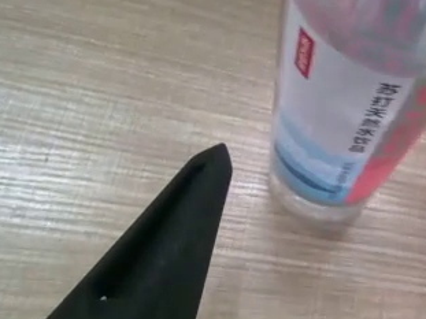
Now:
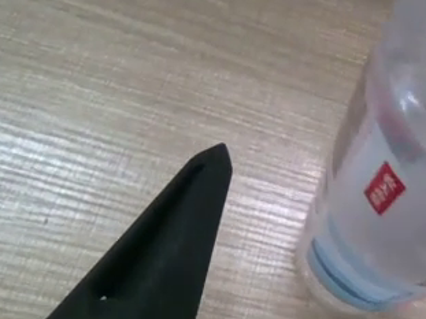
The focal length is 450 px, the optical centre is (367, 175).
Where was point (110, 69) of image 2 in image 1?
[89, 27]
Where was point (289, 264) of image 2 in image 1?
[264, 186]
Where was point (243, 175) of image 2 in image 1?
[216, 113]
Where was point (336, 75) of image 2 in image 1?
hidden
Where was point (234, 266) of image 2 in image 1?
hidden
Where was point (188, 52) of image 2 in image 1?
[159, 9]
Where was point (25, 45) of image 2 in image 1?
[10, 9]
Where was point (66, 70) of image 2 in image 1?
[50, 30]
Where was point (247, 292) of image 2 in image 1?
[228, 211]
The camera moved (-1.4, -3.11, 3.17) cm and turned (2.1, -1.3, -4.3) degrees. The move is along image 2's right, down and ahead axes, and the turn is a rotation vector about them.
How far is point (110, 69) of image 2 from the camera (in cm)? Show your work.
Match in image 1: (89, 27)
Lens distortion: small
With the camera's turn undone = (89, 27) rotated by (-2.1, 1.3, 4.3) degrees = (117, 27)
Parallax in y = 27 - 69 = -42 px
Pixels from centre = 27 - 175 = -148 px
Depth = (focal length · move down - pixels from centre · move ahead) / parallax = (450 · (-3.11) - (-148) · 3.17) / (-42) = (-1399.5 - (-469.16)) / (-42) = -930.34 / (-42) = 22.2 cm
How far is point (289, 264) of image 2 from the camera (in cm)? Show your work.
Match in image 1: (264, 186)
Lens distortion: small
With the camera's turn undone = (264, 186) rotated by (-2.1, 1.3, 4.3) degrees = (273, 195)
Parallax in y = 195 - 264 = -69 px
Pixels from centre = 195 - 175 = 20 px
Depth = (focal length · move down - pixels from centre · move ahead) / parallax = (450 · (-3.11) - 20 · 3.17) / (-69) = (-1399.5 - 63.4) / (-69) = -1462.9 / (-69) = 21.2 cm
